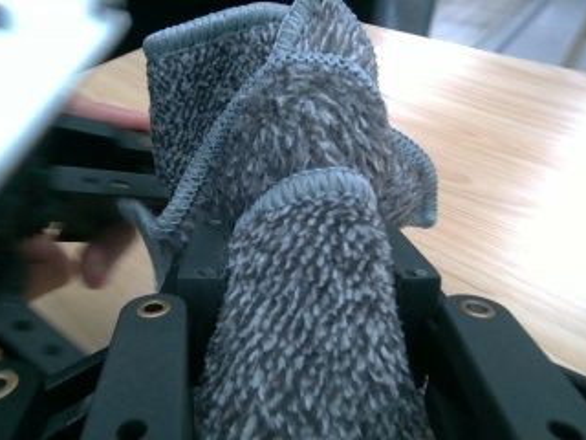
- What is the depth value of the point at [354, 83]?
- I'd say 8.4 centimetres.
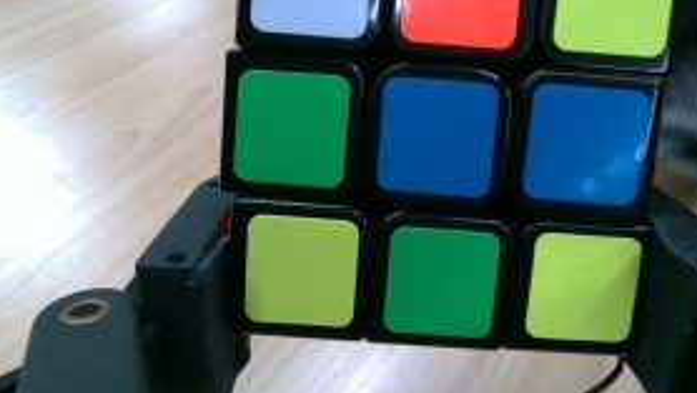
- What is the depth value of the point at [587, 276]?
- I'd say 7.8 centimetres.
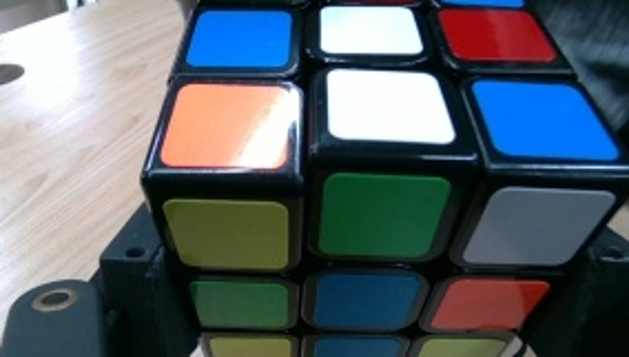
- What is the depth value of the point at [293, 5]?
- I'd say 8.8 centimetres.
